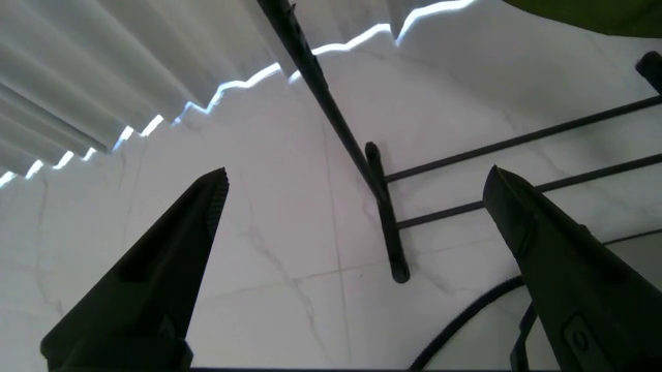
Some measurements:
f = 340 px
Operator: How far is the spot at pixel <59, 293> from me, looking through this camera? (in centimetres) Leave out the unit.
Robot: 120
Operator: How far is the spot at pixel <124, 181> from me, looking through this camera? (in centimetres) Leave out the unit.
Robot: 135
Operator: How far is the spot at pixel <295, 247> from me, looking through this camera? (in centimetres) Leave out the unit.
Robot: 96
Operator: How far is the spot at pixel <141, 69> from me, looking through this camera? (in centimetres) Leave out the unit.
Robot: 120
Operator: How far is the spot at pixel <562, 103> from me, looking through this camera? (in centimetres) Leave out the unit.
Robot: 87
